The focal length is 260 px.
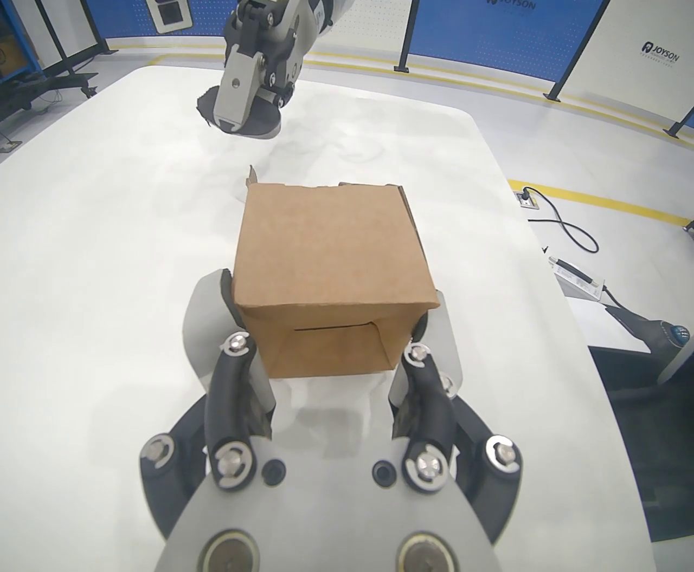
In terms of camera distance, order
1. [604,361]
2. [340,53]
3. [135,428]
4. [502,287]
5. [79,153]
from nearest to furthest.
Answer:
[135,428], [502,287], [79,153], [604,361], [340,53]

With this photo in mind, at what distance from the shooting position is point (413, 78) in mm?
2276

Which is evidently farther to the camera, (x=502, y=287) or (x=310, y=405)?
(x=502, y=287)

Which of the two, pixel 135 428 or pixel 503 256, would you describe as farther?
pixel 503 256

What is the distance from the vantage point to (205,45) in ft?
7.58

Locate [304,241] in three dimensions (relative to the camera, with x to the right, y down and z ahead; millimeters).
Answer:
(-12, -21, 113)

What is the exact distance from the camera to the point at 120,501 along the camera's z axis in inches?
4.57

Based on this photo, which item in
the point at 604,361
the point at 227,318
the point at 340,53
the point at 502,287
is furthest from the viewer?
the point at 340,53

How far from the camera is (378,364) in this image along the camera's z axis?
0.15 meters

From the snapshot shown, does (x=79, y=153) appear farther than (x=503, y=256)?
Yes

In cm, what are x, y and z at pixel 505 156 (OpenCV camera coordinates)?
(109.8, -85.3, 158.3)

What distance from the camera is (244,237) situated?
0.372 feet

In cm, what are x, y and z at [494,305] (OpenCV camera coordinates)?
(13.4, 1.2, 21.0)

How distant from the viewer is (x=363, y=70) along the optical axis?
230.6 cm

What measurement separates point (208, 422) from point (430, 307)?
85 mm

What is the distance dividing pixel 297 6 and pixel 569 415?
1.120ft

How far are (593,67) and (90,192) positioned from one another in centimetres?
376.5

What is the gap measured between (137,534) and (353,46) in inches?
125.42

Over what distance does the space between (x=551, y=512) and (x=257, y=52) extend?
0.34 metres

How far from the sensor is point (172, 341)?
0.17 meters

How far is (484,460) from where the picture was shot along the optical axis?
0.07 meters

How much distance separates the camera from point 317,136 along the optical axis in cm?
33.3
